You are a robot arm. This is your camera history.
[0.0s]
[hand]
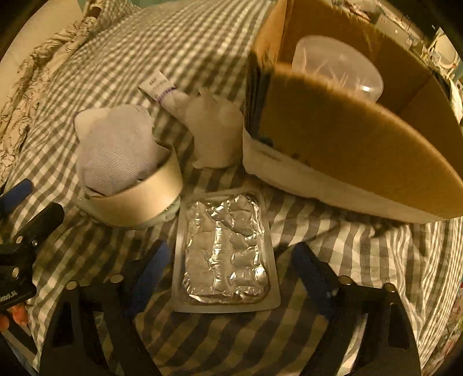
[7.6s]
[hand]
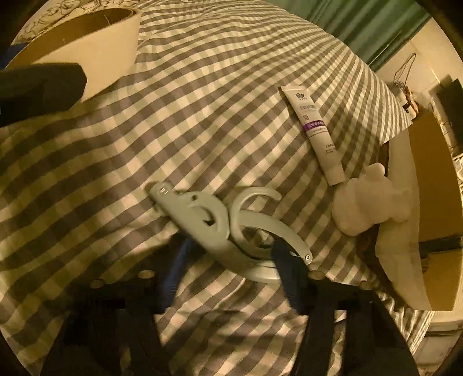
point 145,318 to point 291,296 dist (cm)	6.3
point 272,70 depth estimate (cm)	15.8
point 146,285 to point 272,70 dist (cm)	21.8
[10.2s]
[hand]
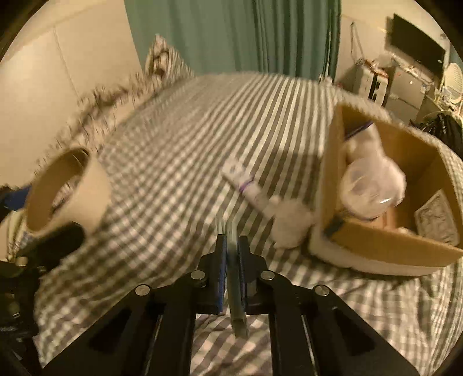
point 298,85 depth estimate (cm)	40.8
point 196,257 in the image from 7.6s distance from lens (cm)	9.9
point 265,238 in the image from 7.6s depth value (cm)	11.0
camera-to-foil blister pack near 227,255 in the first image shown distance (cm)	10.8
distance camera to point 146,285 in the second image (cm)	6.2
